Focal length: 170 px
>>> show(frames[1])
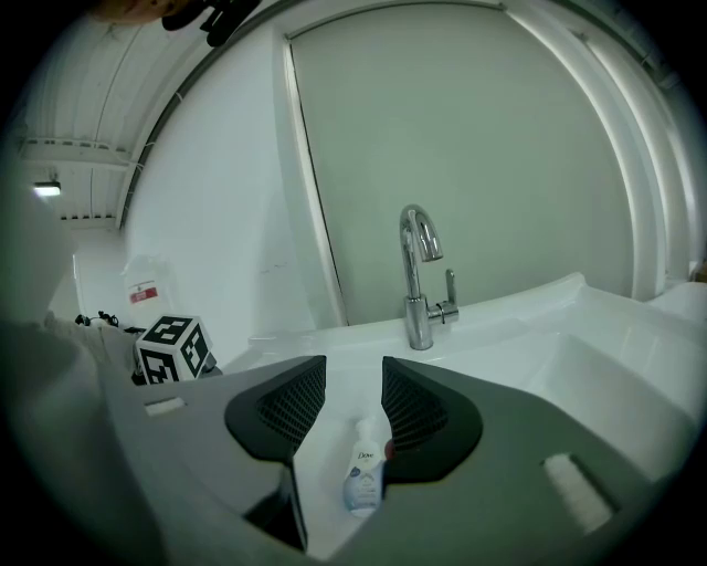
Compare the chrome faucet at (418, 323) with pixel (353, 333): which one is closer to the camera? The chrome faucet at (418, 323)
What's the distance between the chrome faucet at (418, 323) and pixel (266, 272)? 41.6 centimetres
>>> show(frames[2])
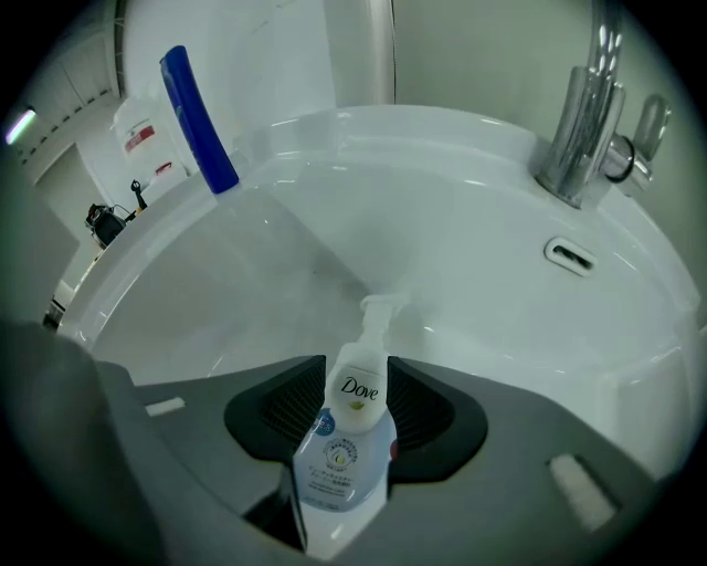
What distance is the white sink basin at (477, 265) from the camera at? 11.1 centimetres
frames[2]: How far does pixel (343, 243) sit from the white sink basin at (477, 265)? 11.9 centimetres
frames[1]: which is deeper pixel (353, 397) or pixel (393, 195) Pixel (393, 195)
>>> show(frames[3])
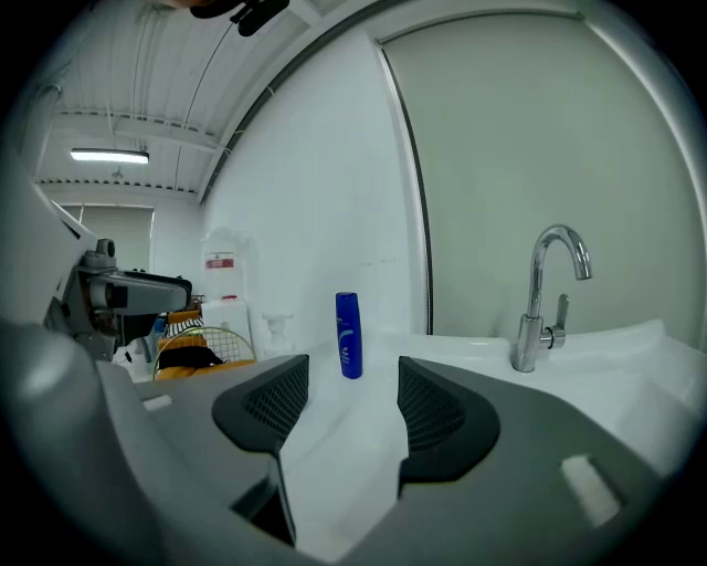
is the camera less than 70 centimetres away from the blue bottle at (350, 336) Yes
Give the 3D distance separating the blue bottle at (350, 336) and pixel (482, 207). 51.9 centimetres
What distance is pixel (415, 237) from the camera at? 44.1 centimetres
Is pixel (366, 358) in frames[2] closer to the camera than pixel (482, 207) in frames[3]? Yes
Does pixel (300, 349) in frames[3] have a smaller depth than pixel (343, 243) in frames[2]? No
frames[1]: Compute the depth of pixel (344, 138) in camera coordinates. 47.3 centimetres
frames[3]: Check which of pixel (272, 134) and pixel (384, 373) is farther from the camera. Pixel (272, 134)
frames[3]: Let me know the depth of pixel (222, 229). 88.4 centimetres
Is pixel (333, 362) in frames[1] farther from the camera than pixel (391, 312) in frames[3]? No
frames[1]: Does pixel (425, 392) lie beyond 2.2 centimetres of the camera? Yes
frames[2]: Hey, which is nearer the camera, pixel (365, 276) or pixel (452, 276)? Pixel (452, 276)
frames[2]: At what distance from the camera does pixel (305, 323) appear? 16.6 centimetres
